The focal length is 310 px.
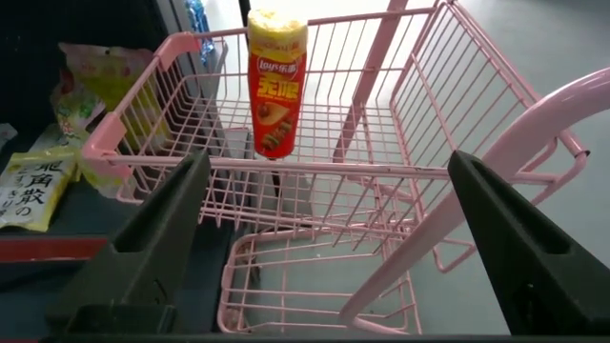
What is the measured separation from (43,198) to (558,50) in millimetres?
2547

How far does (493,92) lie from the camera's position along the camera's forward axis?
5.135ft

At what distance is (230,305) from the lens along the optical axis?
76.2cm

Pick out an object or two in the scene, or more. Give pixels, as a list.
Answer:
- pink cart (382,171)

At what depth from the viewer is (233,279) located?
0.85 meters

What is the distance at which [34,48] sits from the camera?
53.6 centimetres

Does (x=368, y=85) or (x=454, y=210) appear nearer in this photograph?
(x=454, y=210)

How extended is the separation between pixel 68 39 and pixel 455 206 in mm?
632

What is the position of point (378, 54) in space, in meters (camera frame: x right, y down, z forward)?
(0.137, -0.210, 0.562)

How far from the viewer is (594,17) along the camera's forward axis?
2.16 meters

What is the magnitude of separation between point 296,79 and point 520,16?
2593 millimetres

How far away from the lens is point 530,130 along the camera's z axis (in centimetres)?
19.5

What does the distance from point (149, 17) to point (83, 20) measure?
104 mm

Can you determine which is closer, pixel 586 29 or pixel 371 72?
pixel 371 72

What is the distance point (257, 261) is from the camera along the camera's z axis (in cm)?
97.3

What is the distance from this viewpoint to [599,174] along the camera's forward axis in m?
1.20

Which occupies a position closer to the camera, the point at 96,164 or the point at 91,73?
the point at 96,164

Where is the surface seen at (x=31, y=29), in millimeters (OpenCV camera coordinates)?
(-445, -234, 512)
